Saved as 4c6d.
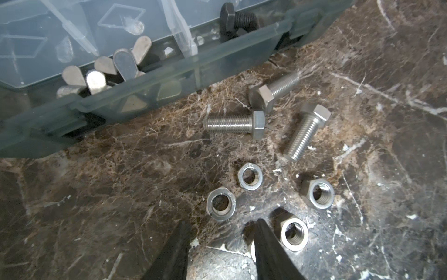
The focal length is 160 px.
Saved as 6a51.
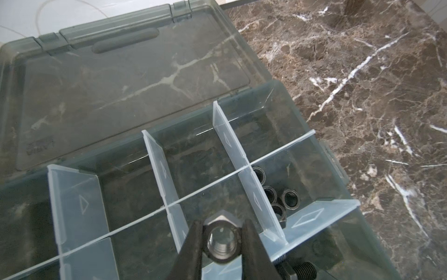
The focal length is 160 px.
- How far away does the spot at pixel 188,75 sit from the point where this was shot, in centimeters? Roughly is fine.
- 22 cm
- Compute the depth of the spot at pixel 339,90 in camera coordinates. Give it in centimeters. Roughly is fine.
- 23 cm
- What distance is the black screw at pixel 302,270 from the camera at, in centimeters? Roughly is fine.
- 15 cm
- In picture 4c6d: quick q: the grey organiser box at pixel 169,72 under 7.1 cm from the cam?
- nope
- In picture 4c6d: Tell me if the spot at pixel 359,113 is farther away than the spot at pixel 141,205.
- yep
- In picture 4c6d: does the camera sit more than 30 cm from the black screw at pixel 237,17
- nope
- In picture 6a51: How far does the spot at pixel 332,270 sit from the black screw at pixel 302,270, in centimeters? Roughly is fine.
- 4 cm
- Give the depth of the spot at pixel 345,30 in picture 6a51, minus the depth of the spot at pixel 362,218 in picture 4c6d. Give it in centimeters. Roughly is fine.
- 13 cm
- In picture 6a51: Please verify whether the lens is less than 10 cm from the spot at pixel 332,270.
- nope
